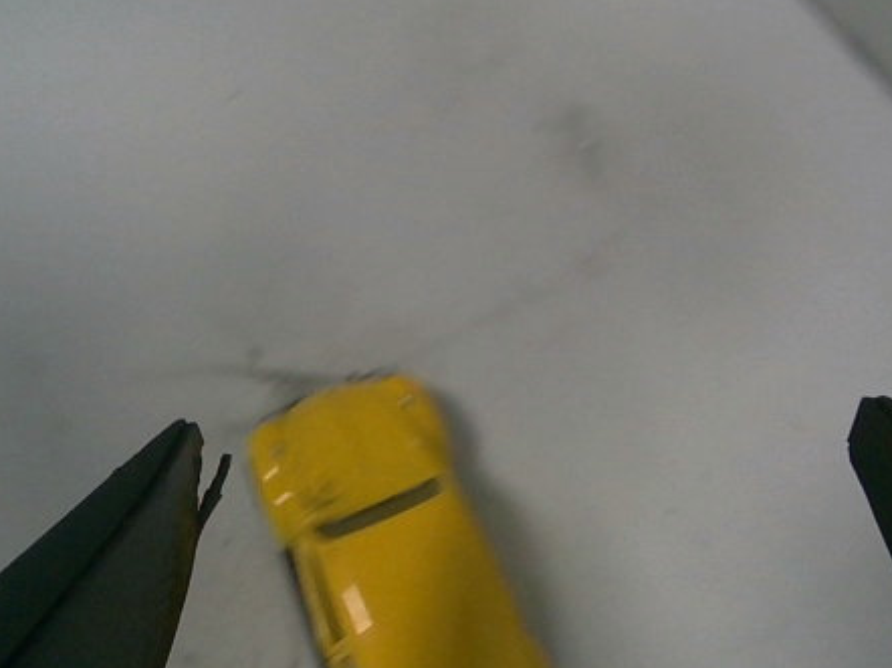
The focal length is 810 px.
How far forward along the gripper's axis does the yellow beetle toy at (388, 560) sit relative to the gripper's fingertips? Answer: 3.5 cm ahead.
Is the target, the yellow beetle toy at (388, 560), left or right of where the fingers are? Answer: Confirmed: left.
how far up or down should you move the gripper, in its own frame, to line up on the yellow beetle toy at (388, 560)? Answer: You'd move 6.9 cm down.
